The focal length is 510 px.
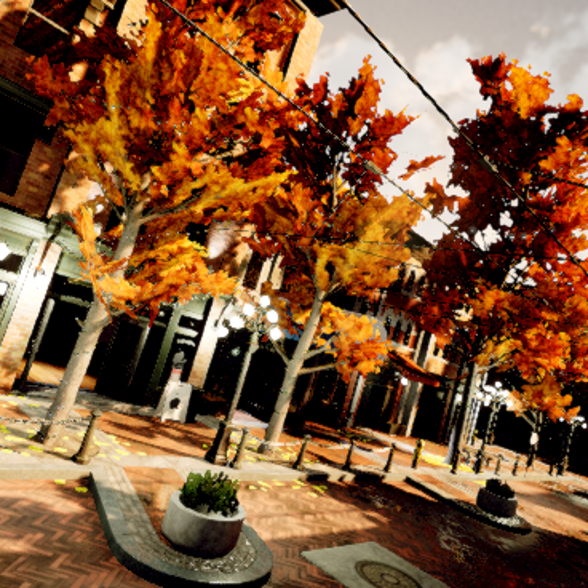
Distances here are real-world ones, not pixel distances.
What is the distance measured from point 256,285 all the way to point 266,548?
1024 cm

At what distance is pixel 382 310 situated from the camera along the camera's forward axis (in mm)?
23460

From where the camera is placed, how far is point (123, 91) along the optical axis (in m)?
8.15

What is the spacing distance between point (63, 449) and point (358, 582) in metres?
5.40

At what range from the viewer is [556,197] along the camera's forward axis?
20.3 m

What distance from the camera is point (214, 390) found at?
16.2 metres

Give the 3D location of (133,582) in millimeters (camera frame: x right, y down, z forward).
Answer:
(-1769, 3207, 5911)

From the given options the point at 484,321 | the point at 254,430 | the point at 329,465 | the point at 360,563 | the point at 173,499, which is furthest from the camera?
the point at 484,321

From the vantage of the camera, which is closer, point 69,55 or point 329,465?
point 69,55

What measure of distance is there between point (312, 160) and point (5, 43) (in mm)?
7423

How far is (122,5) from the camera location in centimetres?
1219

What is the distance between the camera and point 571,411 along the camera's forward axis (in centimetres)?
2723

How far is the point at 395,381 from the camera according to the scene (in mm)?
25364

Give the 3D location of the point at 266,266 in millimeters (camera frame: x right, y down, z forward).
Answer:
(-865, -959, 16959)

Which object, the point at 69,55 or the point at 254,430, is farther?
the point at 254,430

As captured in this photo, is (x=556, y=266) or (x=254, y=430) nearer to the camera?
(x=254, y=430)

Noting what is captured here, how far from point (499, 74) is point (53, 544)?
2082 cm

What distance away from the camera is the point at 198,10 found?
853 cm

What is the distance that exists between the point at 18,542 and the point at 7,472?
74.9 inches

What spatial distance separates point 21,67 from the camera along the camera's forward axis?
11028mm

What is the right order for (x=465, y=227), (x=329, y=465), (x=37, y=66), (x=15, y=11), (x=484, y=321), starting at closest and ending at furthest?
(x=37, y=66) → (x=15, y=11) → (x=329, y=465) → (x=484, y=321) → (x=465, y=227)

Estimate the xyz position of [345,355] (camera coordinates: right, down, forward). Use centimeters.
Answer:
(131, 148, 1248)

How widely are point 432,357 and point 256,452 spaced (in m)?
15.4
